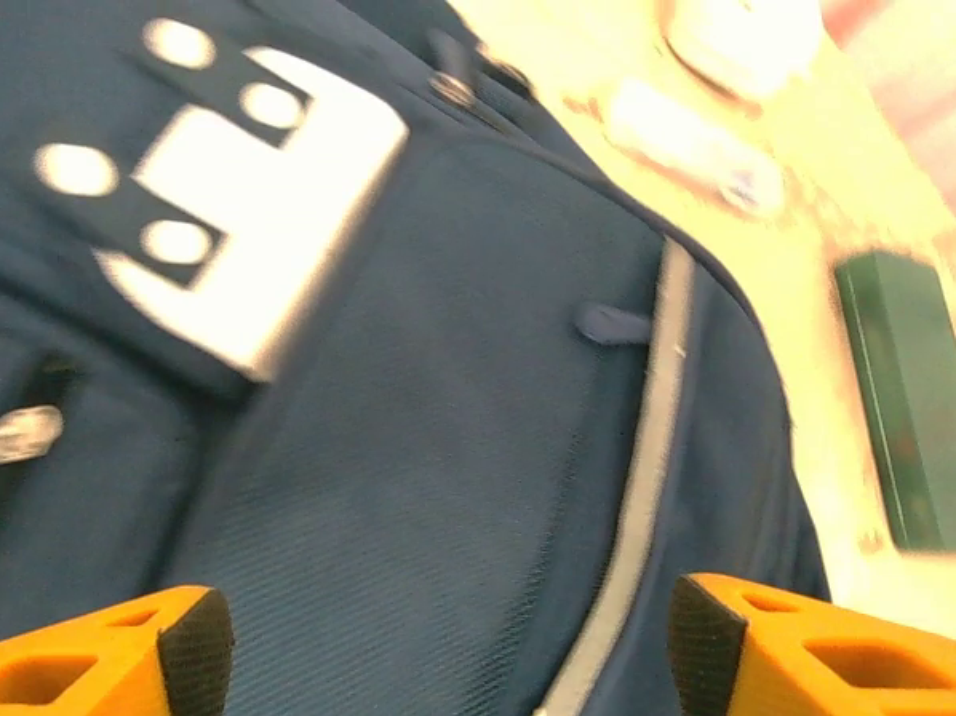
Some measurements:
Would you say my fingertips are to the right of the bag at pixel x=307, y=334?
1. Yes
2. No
1.
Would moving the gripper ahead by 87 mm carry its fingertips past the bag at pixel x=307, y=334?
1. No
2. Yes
1.
